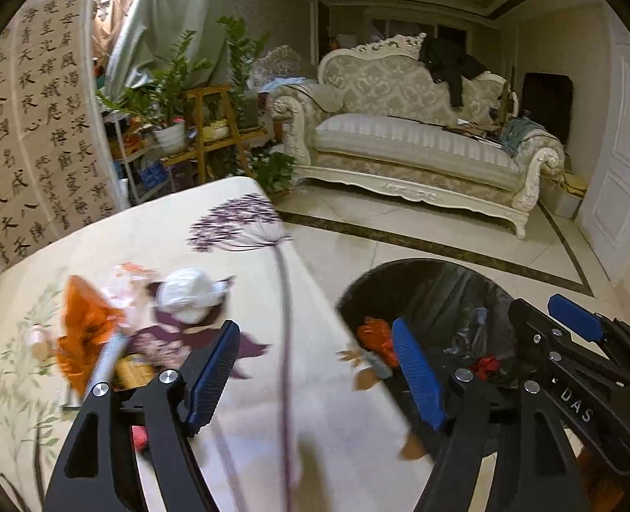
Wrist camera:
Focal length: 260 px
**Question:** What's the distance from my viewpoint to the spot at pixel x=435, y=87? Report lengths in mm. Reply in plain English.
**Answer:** Estimated at 1457 mm.

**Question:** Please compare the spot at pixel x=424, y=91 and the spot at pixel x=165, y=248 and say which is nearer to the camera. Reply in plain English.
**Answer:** Going with the spot at pixel x=165, y=248.

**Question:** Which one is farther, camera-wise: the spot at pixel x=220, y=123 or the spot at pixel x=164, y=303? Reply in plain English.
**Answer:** It would be the spot at pixel x=220, y=123.

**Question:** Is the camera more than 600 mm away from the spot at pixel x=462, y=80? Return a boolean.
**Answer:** True

